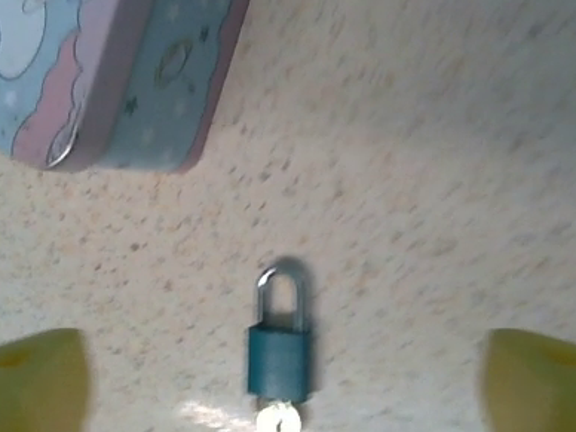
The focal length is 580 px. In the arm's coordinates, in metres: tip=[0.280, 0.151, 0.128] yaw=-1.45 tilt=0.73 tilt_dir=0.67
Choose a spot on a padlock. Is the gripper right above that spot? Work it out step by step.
Padlock: pixel (279, 351)
Spot straight below the gripper: (432, 288)
Error right in the picture ≈ -0.053 m
Error up in the picture ≈ -0.023 m
Picture right, in the arm's axes = (cos(yaw), sin(yaw)) = (cos(-1.45), sin(-1.45)) = (0.121, -0.993)
Picture up, in the arm's axes = (-sin(yaw), cos(yaw)) = (0.993, 0.121)
Move = error right · picture right + error up · picture up = -0.053 · (0.121, -0.993) + (-0.023) · (0.993, 0.121) = (-0.029, 0.050) m
Goal = tip + move = (0.280, 0.151) + (-0.029, 0.050) = (0.251, 0.201) m
Distance to move = √((-0.029)² + 0.050²) = 0.058 m
Lined up (within 0.02 m)? 0.058 ≥ 0.02, so no
